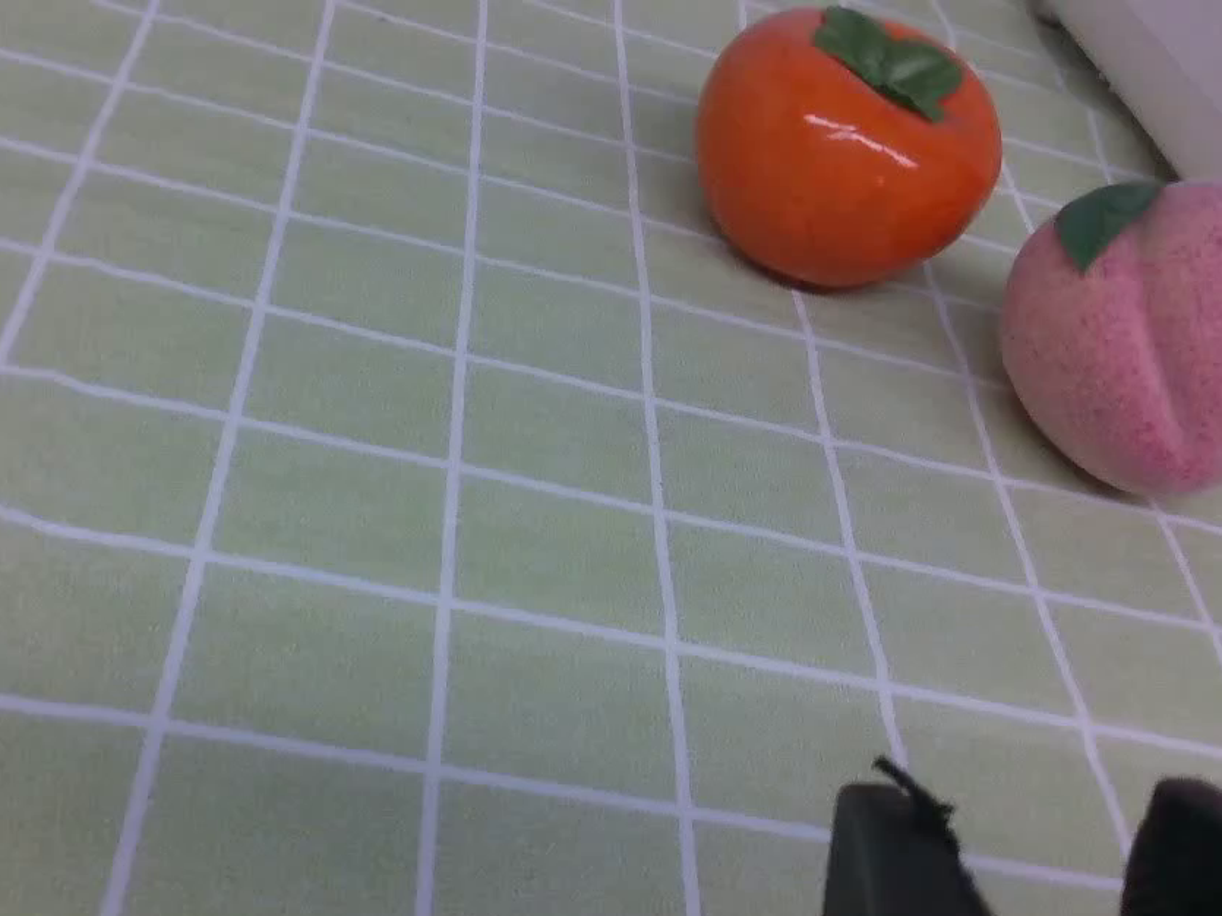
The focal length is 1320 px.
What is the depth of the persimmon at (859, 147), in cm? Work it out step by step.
True size ≈ 8.0 cm
Edges: (695, 147), (1001, 147)
Size in the image = 1001 - 695 = 306 px
Depth = focal length * true size / size in the image = 1320 * 8.0 / 306 = 34.5 cm
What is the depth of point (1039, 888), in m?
0.246
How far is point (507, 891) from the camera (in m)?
0.212
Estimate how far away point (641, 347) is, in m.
0.324
